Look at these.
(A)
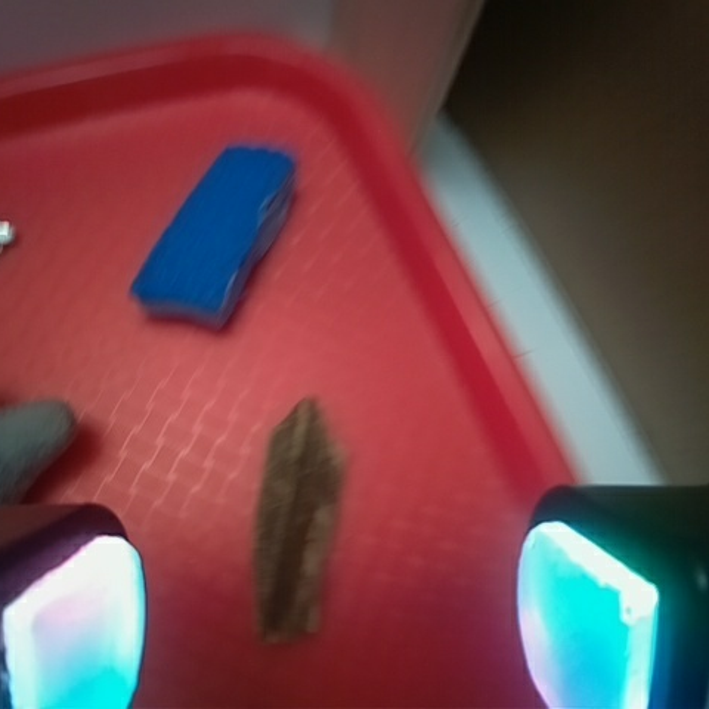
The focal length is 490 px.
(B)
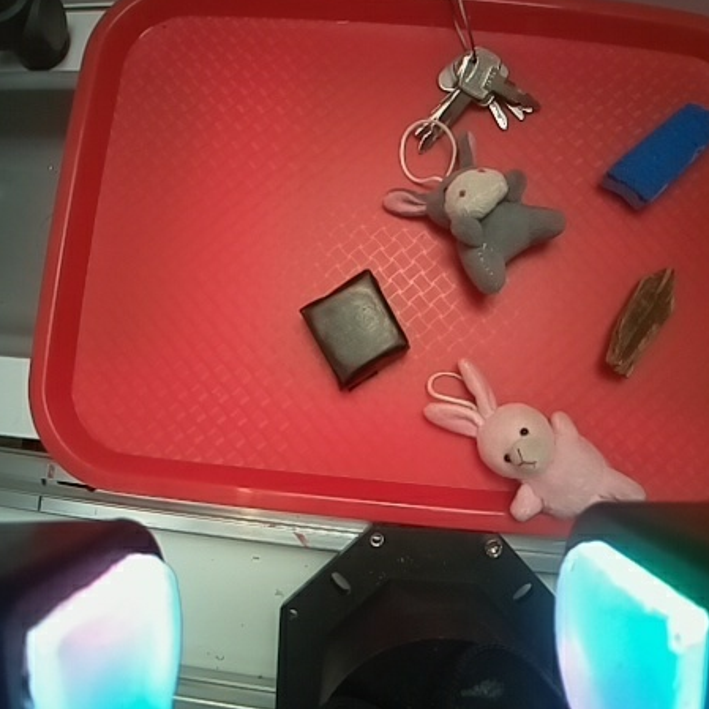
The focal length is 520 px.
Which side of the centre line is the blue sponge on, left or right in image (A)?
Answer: left
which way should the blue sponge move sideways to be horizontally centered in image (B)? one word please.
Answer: left
